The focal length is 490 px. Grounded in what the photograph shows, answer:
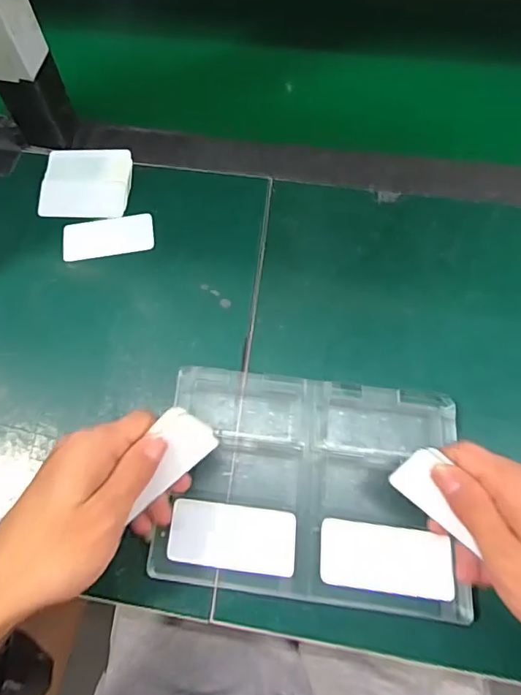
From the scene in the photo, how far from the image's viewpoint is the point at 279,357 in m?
0.405

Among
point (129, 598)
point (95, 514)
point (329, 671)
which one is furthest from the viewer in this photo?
point (329, 671)

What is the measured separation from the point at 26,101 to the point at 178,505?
0.357 m

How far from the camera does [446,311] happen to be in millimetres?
421

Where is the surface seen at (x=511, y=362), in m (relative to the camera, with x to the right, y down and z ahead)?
(0.196, 0.004, 0.413)

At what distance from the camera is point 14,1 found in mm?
309

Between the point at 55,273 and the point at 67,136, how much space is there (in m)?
0.146

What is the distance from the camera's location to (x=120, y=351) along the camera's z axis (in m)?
0.411

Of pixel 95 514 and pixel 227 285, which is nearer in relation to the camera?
pixel 95 514

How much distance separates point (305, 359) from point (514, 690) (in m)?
0.415

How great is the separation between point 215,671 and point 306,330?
353 mm

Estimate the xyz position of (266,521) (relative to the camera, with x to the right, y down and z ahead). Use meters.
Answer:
(0.002, 0.108, 0.367)

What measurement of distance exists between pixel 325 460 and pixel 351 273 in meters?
0.152

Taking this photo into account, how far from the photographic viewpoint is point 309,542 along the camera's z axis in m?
0.365

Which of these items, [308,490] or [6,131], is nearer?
[308,490]

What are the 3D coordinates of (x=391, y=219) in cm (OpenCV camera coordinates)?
(11.9, -12.2, 44.3)

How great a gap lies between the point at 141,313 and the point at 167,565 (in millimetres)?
182

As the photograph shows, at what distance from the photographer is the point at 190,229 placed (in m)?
0.441

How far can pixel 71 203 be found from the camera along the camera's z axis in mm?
441

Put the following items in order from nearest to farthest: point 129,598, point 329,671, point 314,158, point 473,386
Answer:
point 129,598
point 473,386
point 314,158
point 329,671

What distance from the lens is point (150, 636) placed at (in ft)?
1.819

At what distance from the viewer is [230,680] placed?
0.552 metres

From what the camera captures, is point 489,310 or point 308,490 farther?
point 489,310
